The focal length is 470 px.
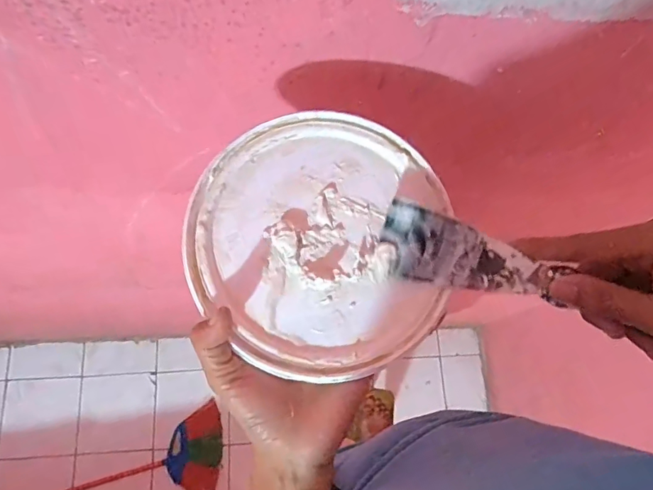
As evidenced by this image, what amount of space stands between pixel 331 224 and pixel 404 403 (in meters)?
1.876

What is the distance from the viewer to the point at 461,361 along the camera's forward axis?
2.115m

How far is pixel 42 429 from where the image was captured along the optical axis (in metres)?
2.028

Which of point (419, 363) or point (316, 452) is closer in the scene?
point (316, 452)

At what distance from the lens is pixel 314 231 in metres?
0.315

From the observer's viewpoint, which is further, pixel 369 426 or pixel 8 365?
pixel 8 365

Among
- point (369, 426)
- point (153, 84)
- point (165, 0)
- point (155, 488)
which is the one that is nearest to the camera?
point (165, 0)

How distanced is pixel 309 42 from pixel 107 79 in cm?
17.8

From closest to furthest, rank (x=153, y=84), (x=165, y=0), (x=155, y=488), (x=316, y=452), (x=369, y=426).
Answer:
(x=316, y=452) → (x=165, y=0) → (x=153, y=84) → (x=369, y=426) → (x=155, y=488)

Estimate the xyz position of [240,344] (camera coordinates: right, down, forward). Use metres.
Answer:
(-0.053, 0.061, 0.291)

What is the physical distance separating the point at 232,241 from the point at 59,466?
2224 mm

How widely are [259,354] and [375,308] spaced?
80 mm

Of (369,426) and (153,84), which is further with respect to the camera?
(369,426)

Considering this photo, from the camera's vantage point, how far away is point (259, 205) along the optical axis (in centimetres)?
31.9

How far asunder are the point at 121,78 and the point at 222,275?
0.701ft

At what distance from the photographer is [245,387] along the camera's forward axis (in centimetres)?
28.9

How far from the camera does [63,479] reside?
199.9 cm

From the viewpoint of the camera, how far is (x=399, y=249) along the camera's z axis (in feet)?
1.014

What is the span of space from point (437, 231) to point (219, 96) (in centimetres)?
24.7

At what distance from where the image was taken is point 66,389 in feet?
6.743

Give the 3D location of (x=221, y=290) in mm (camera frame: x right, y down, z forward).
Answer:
(-68, 29, 302)

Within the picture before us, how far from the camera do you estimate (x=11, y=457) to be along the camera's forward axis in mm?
1988

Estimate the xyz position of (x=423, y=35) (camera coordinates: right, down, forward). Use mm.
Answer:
(74, -160, 360)
